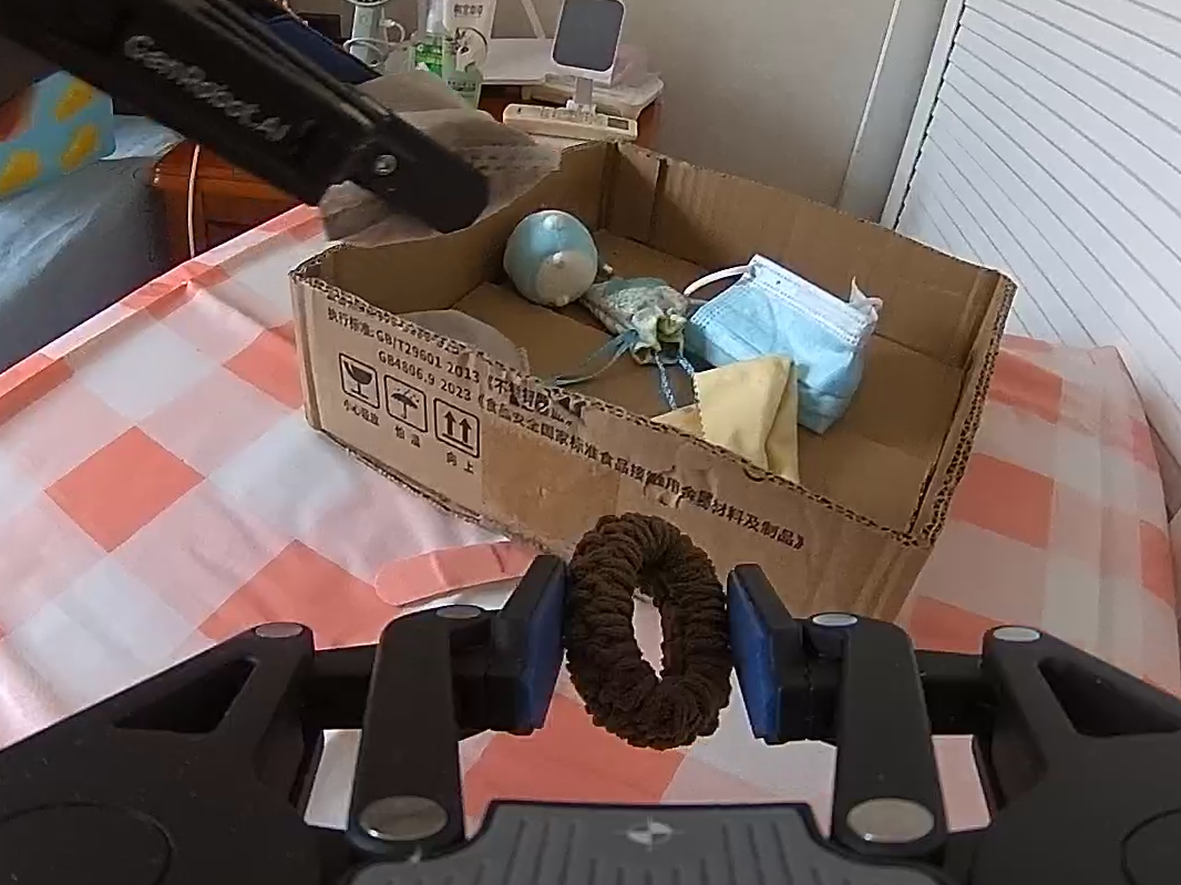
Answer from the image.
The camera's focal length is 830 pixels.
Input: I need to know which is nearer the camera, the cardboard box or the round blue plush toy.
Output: the cardboard box
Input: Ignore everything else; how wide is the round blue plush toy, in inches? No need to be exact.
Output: 2 in
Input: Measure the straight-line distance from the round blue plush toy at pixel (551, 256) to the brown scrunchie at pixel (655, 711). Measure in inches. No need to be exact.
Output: 12 in
